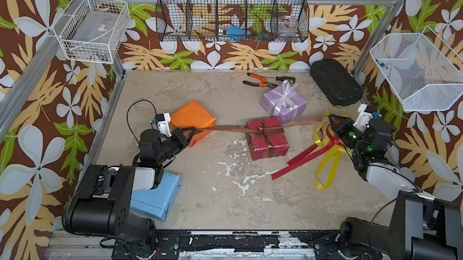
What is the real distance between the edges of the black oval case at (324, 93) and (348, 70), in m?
0.175
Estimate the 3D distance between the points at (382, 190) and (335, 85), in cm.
59.1
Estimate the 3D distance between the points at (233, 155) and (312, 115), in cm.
40.1
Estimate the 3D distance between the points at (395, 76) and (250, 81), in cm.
60.7
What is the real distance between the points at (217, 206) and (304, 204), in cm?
29.8
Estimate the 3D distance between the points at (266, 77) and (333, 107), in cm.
33.2
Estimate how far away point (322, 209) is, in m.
0.835
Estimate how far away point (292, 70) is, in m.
1.272
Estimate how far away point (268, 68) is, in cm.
126.8
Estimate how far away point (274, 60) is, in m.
1.230
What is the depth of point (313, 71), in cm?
118.9
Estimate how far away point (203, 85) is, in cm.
118.1
